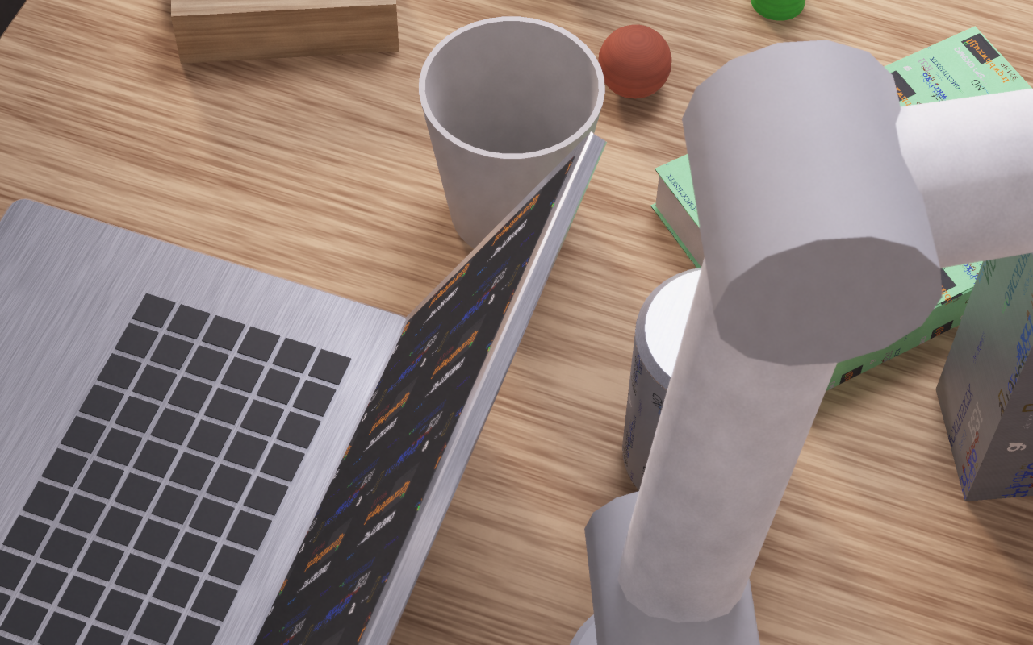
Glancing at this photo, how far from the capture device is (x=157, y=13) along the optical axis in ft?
3.54

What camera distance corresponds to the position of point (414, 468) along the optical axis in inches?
29.10

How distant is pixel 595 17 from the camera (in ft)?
3.54

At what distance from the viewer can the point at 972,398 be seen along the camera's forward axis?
884mm

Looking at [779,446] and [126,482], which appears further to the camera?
[126,482]

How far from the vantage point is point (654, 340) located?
32.62 inches

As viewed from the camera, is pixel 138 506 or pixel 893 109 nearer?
pixel 893 109

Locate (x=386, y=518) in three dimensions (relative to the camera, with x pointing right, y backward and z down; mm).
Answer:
(-50, -736, 75)

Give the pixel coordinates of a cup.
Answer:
(505,111)

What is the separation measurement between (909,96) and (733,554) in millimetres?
410

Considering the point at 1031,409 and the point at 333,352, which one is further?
the point at 333,352

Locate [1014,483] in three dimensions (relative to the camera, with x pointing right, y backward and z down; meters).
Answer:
(0.234, -0.899, 0.076)

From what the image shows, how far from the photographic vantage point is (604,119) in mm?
1038

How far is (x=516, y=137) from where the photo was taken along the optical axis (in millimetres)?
1002

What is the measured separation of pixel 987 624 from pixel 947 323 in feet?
0.53

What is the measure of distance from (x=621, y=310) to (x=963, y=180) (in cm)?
44.4

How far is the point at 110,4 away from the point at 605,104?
0.942 feet

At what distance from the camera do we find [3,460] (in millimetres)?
904
